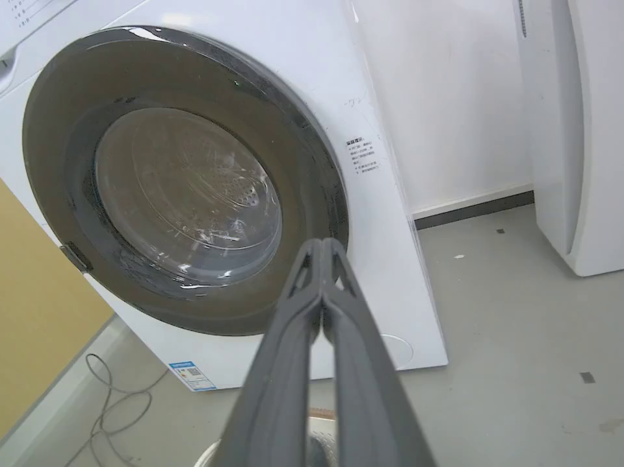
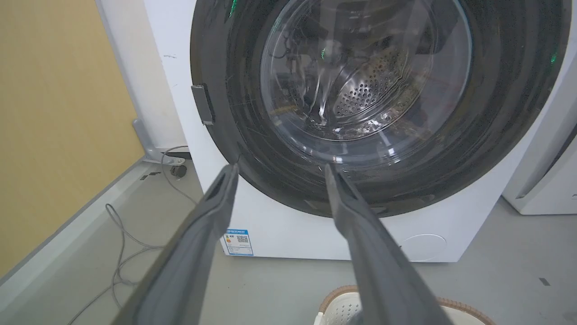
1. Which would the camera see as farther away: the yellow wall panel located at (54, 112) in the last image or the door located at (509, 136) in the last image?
the yellow wall panel
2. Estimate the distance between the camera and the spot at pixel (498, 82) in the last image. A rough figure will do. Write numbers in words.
two hundred eighty-two millimetres
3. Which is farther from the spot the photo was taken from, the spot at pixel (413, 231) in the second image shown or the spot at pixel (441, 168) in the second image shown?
the spot at pixel (413, 231) in the second image shown
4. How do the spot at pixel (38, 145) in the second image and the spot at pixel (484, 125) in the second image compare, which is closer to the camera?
the spot at pixel (484, 125) in the second image
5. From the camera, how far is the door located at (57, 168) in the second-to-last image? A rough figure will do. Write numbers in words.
four hundred fifty-nine millimetres
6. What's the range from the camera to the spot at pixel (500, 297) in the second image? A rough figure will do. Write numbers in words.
four hundred eighty-three millimetres
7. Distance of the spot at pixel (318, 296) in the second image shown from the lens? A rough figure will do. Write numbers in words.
five hundred twenty-one millimetres
